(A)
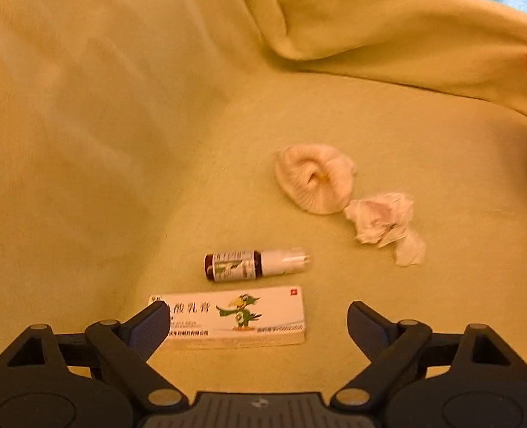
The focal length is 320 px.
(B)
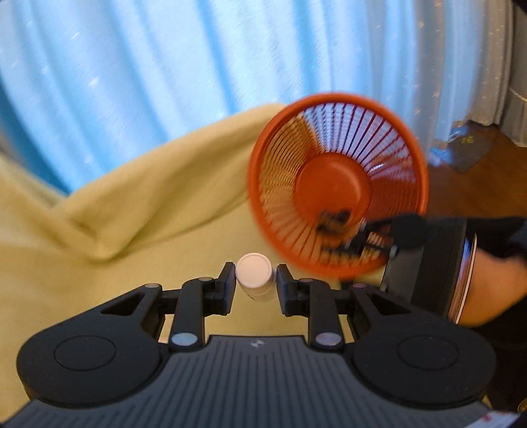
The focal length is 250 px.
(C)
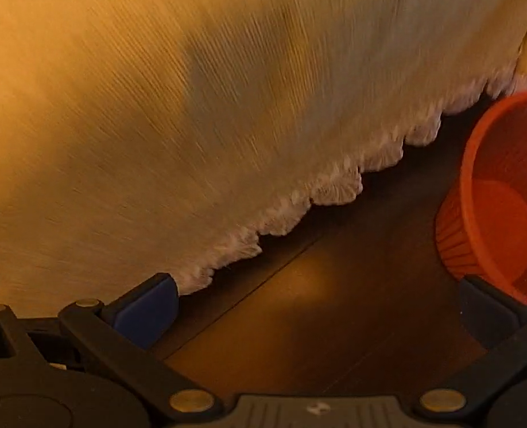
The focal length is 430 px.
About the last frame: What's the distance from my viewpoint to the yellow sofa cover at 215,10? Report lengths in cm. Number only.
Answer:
13.8
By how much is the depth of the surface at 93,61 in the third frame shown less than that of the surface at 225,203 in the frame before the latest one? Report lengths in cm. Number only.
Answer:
36.1
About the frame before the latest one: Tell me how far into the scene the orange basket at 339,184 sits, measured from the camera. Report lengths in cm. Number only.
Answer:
39.4
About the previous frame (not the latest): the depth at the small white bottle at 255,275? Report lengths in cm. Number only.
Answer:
13.4
